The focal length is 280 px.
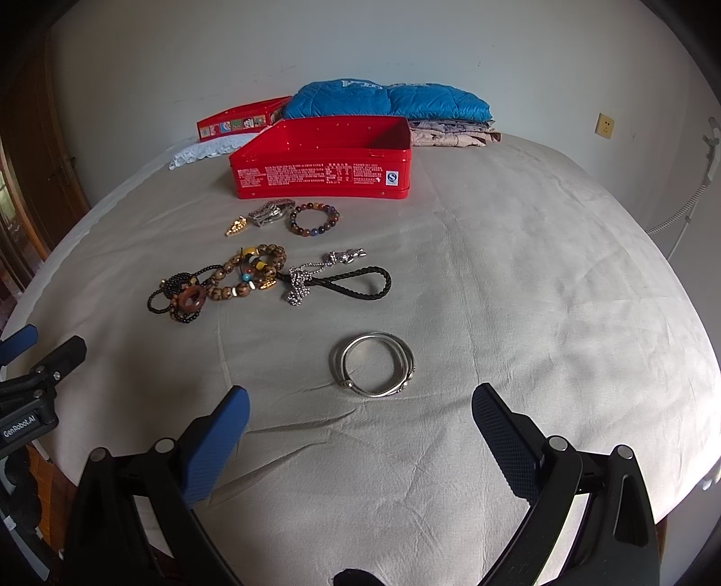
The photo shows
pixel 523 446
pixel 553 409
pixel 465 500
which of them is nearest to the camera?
pixel 523 446

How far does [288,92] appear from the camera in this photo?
66.7cm

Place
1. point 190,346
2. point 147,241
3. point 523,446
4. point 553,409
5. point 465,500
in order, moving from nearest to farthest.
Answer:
point 523,446, point 465,500, point 553,409, point 190,346, point 147,241

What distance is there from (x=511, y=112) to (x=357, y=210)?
0.785m

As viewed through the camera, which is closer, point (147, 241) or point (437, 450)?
point (437, 450)

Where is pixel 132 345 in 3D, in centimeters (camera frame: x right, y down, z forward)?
(-21.5, 3.5, 19.4)

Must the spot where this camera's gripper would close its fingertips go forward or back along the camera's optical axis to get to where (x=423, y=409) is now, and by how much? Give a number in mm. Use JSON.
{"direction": "forward", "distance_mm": 36}

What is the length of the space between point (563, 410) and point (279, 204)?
0.364 metres

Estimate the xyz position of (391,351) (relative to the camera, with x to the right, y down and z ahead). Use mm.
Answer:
(22, 31, 193)

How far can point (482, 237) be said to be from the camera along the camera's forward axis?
0.281m

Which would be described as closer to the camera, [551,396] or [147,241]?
[551,396]

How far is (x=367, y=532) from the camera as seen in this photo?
11.6 centimetres

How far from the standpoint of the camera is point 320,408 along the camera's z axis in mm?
166

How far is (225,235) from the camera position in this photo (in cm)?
29.3

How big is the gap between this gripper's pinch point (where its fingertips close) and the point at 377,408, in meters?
0.048

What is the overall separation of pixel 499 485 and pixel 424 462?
5.2 cm

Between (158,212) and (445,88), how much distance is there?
0.674m

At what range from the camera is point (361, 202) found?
12.95 inches

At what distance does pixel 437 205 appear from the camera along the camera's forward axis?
0.324 metres

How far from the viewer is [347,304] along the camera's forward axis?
222 millimetres

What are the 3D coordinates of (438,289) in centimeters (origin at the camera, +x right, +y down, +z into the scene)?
(6.7, -1.5, 23.1)

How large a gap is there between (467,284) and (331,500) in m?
0.201

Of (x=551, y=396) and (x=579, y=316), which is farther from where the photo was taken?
(x=579, y=316)

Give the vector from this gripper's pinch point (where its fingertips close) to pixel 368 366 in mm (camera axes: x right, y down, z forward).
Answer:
(5, 4, 57)

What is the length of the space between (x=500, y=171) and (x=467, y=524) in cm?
52.9

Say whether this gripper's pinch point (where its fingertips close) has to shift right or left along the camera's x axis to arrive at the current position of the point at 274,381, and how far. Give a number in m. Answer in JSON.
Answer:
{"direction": "left", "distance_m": 0.059}

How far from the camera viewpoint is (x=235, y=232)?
0.973 feet
